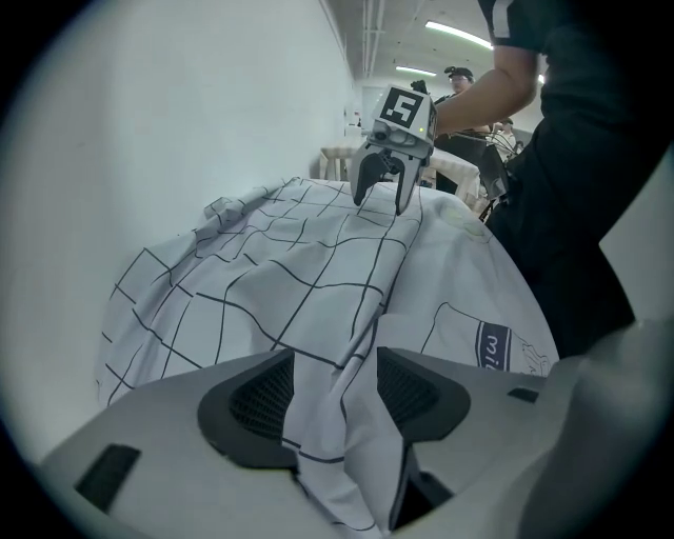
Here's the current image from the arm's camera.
What's the distance to the spot at pixel (468, 322) from the camera position? I need it in millimeters. Tell me briefly.
Answer: Roughly 131 mm from the viewpoint.
What's the depth to the spot at pixel (285, 340)? I need it in millimeters. Tell me briefly.
Answer: Roughly 125 mm from the viewpoint.
Who is nearer to the camera, the spot at pixel (419, 277) or the spot at pixel (345, 387)? Answer in a sentence.
Answer: Pretty sure it's the spot at pixel (345, 387).
